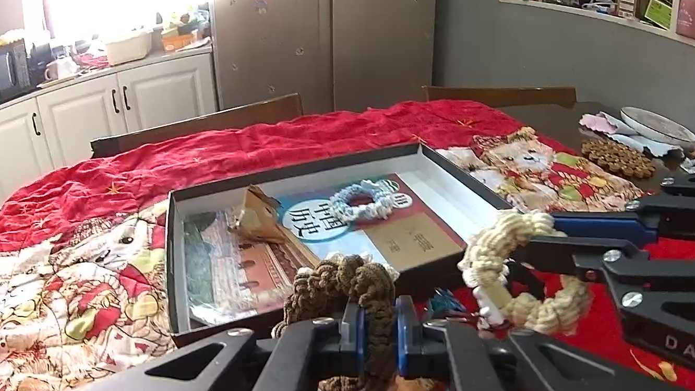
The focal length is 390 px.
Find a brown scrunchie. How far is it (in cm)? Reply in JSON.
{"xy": [324, 287], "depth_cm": 15.2}
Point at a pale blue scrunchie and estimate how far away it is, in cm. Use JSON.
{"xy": [382, 202], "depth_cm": 40.8}
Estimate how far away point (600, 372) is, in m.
0.072
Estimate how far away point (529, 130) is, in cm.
63.2
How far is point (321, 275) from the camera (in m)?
0.155
